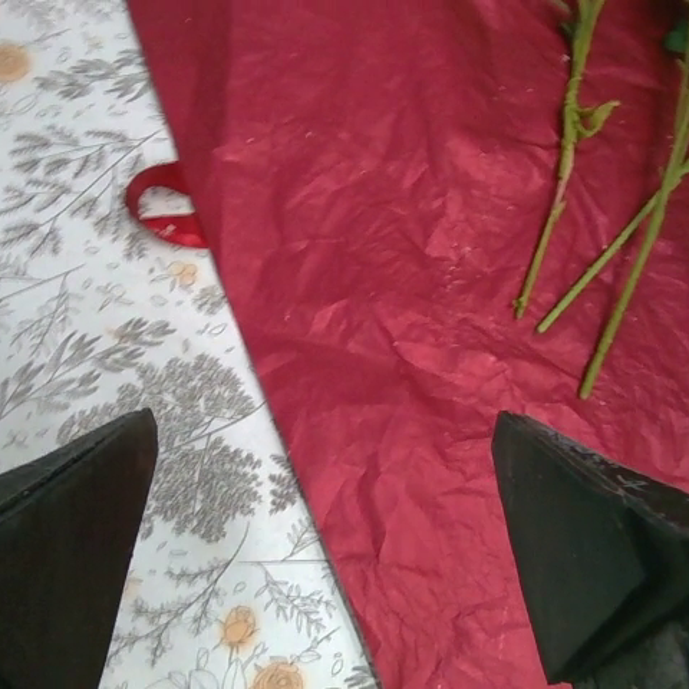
Tell the distance of the fingers tips to the flower stem at (576, 129). [cm]
Answer: 38.7 cm.
Tell the distance of the fingers tips to the ribbon strip at (178, 228). [cm]
Answer: 26.0 cm.
